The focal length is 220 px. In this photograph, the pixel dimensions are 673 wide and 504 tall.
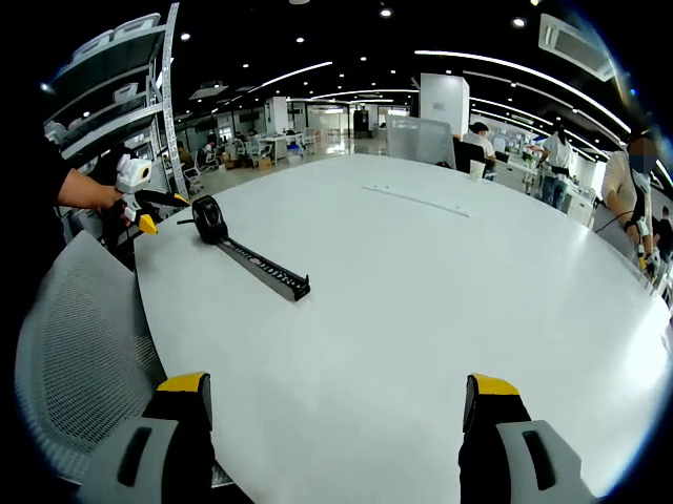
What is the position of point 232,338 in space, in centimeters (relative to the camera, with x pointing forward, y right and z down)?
(20.4, -11.1, 7.5)

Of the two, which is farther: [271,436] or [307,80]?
[307,80]

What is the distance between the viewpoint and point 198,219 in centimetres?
35.9

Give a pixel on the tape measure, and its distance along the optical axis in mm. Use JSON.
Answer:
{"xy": [212, 221], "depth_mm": 358}

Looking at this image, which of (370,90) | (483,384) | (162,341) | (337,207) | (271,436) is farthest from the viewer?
(370,90)

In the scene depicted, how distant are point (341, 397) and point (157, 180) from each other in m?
1.771

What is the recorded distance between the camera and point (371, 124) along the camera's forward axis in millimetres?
4826

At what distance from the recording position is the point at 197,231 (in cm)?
40.8

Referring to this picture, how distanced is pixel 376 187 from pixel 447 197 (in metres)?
0.179

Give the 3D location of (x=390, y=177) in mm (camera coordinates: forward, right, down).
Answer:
(600, 148, -259)

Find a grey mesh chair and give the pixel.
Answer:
[74,358]

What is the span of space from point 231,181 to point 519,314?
4147mm

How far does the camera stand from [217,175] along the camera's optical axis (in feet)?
12.597

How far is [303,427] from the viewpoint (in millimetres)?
137

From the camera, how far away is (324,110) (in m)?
4.849

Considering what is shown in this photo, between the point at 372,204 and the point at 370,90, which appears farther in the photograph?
the point at 370,90

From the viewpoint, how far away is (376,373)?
0.174 meters

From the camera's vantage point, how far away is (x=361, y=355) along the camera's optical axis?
189mm

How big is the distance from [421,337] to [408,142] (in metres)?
1.224
